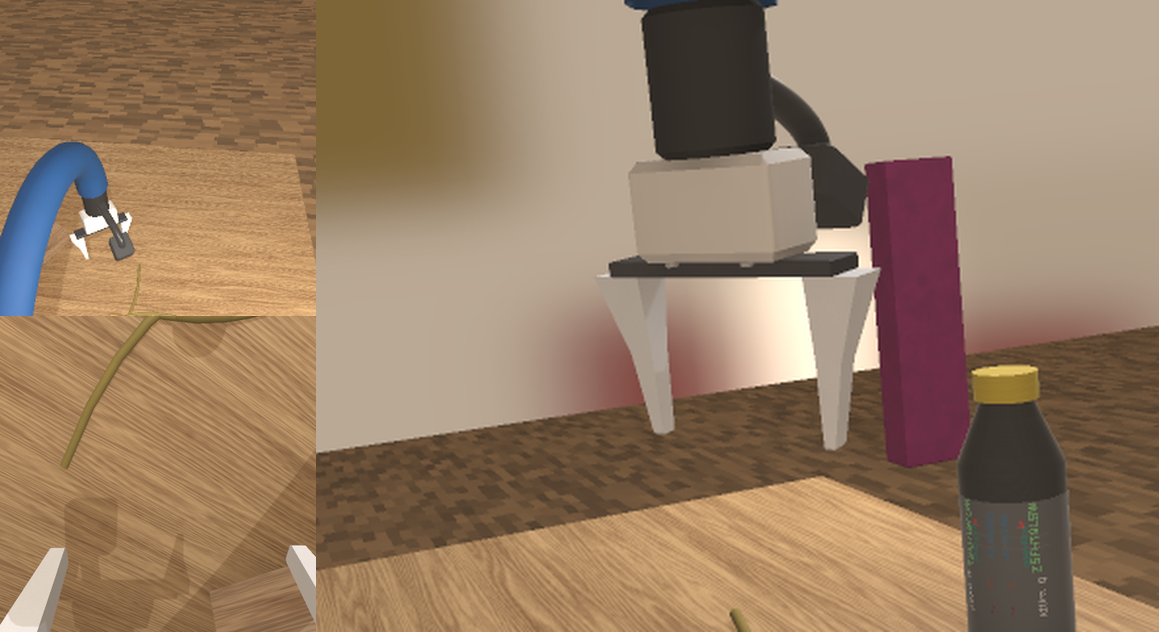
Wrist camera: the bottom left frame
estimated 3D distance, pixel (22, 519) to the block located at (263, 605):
22.0 centimeters
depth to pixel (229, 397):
21.8 centimeters
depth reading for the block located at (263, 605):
26.8 centimeters
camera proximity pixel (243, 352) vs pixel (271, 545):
pixel (243, 352)
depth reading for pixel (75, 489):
25.3 centimeters
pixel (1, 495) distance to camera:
25.6 centimeters
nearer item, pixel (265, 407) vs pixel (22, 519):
pixel (265, 407)
